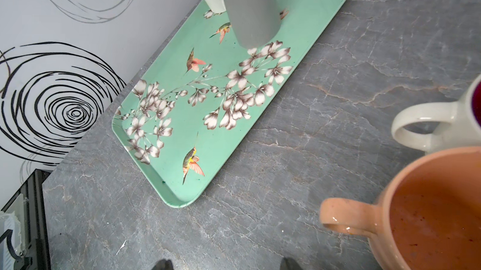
Question: After a horizontal flip of the picture, which one should I tell a viewer is the rightmost, the white mug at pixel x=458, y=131 or the handle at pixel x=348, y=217?
Answer: The handle

Question: Quick one: tapping the white mug to move it nearer the handle. left or right side, as seen in the image?
Answer: Right

Question: If the photo were rotated 90 degrees clockwise, which would be further left: the white mug or the handle?
Answer: The handle

